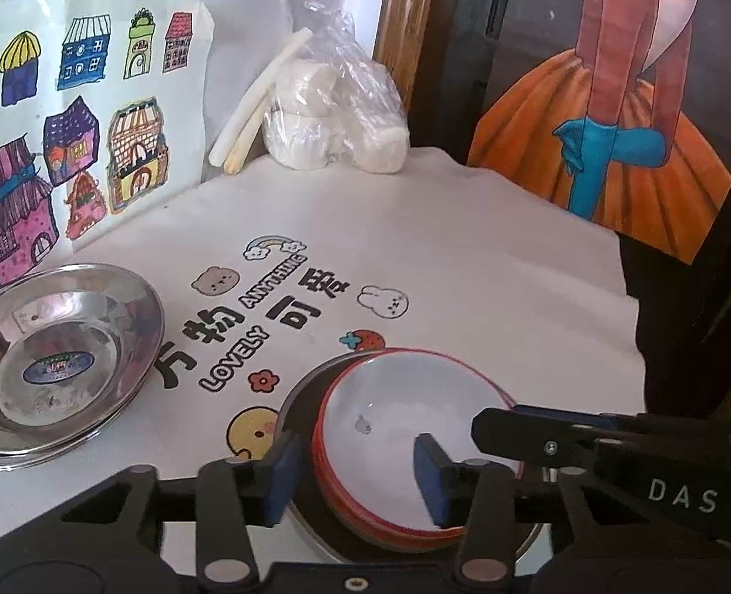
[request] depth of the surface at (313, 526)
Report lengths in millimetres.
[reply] ~144 mm.
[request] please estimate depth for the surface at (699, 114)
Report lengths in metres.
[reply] ~0.668 m.
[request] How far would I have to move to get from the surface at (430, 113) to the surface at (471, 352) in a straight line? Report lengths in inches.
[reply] ~28.3 in.
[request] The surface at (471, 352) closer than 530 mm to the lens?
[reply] Yep.
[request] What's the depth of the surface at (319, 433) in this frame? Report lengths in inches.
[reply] ~6.5 in.
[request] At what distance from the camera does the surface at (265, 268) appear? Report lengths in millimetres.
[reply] ~360 mm.
